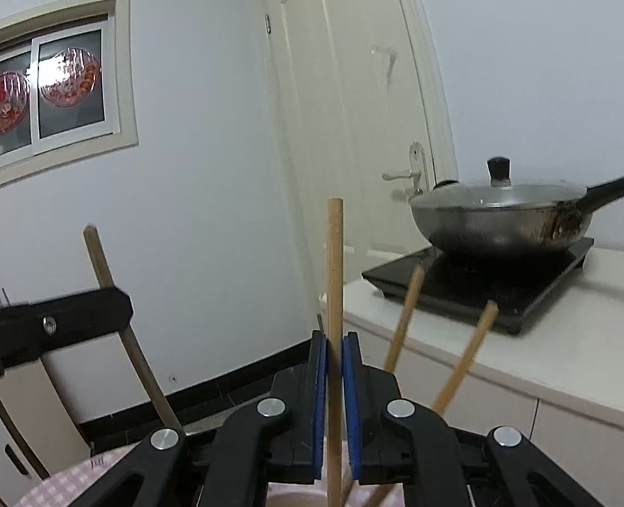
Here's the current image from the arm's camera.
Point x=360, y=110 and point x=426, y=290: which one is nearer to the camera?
Point x=426, y=290 sits closer.
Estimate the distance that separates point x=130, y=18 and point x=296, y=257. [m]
Close to 1.498 metres.
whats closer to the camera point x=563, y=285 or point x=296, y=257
Point x=563, y=285 is closest.
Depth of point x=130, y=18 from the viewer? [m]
1.185 metres.
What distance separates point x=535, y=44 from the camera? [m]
Its depth is about 0.517 metres.
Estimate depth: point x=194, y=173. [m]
Point x=194, y=173 sits about 1.462 metres away.
